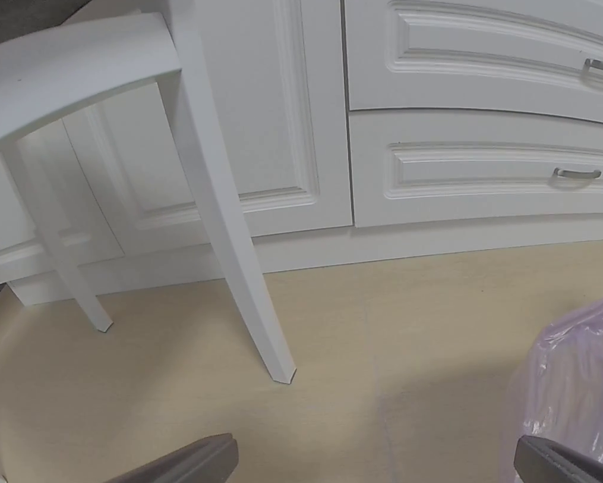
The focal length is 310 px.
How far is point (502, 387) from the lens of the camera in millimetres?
299

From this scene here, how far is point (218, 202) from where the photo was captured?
23.5 cm

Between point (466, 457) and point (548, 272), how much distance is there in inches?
15.10

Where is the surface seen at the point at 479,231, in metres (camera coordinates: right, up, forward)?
(0.313, 0.026, 0.493)

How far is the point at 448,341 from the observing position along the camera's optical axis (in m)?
0.38

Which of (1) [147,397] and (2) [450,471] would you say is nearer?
(2) [450,471]

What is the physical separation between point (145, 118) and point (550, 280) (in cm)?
68.7

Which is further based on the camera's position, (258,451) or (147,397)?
(147,397)

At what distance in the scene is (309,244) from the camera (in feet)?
1.72

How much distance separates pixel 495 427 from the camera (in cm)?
26.2

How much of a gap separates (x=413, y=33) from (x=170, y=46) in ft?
0.96

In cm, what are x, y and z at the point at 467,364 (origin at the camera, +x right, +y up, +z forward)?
(21.3, -15.7, 33.9)

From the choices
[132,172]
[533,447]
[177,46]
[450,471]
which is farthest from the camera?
[132,172]

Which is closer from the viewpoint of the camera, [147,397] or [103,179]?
[147,397]

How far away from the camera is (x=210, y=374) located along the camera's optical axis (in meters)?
0.41

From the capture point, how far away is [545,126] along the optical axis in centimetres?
36.8

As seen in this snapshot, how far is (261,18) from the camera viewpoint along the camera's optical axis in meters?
0.33

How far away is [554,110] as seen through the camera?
0.35m

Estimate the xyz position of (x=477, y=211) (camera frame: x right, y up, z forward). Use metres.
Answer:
(0.290, 0.058, 0.462)

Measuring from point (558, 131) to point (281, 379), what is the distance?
0.55m

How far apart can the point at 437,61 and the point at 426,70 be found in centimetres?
1.8

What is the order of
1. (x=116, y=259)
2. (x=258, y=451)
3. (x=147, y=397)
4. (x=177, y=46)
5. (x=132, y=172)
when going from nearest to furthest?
(x=177, y=46) < (x=258, y=451) < (x=147, y=397) < (x=132, y=172) < (x=116, y=259)

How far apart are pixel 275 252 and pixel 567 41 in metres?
0.56
